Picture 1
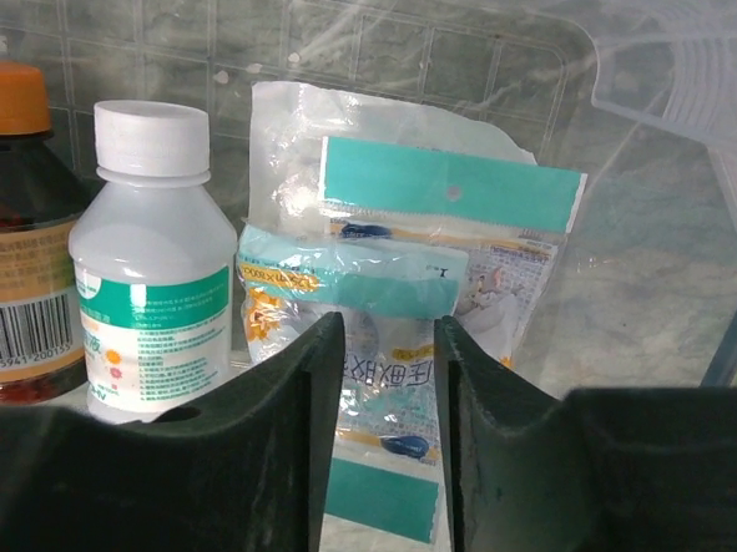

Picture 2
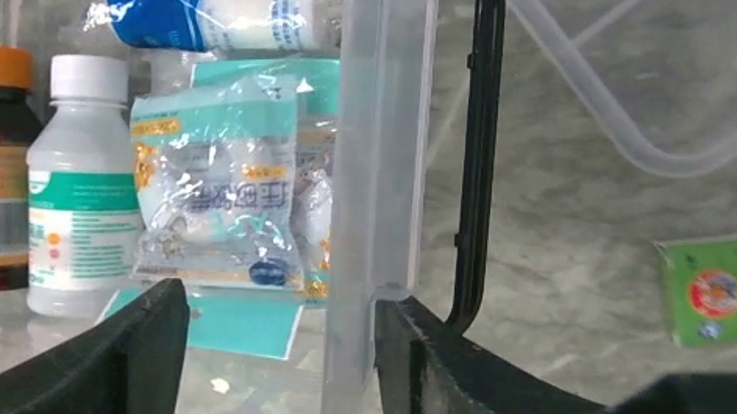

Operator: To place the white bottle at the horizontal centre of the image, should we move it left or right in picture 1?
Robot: right
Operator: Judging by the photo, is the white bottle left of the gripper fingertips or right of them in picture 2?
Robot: left
